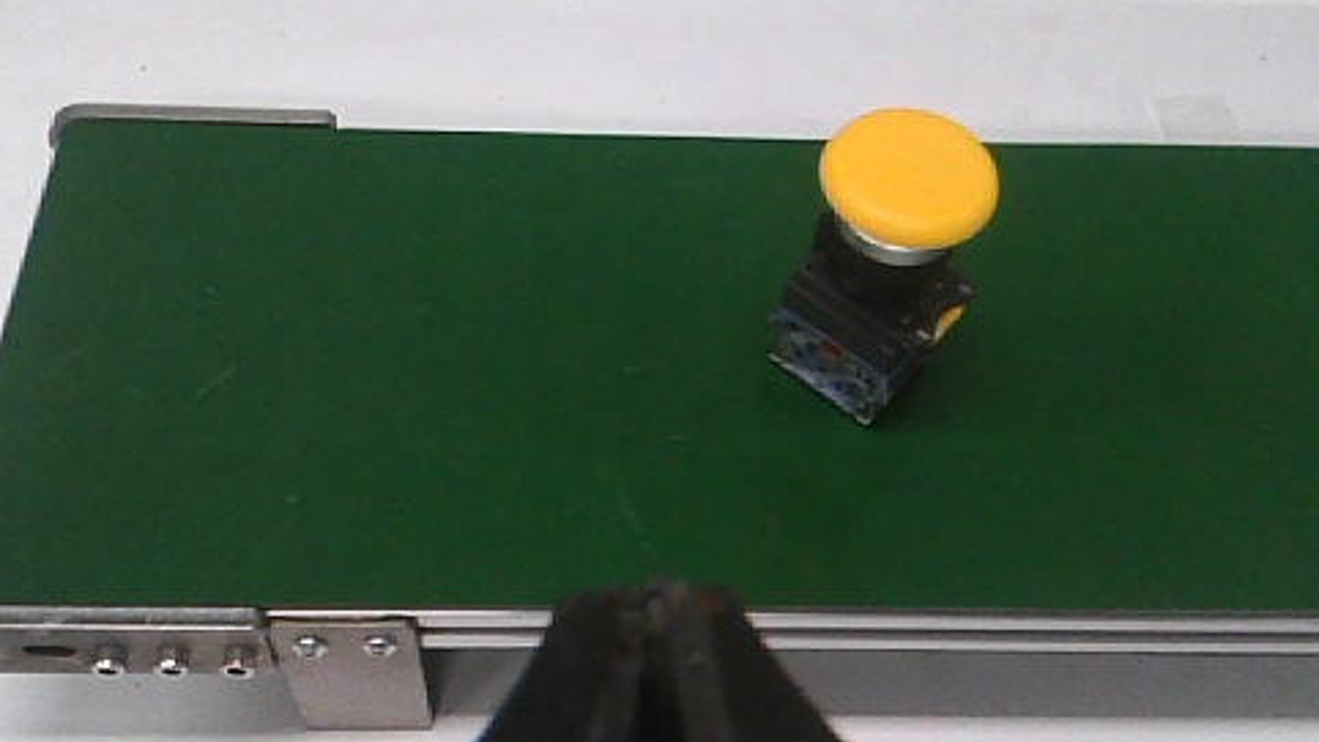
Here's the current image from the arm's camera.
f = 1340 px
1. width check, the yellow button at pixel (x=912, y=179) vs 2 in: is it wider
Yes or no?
No
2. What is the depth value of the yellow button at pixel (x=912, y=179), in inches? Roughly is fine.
11 in
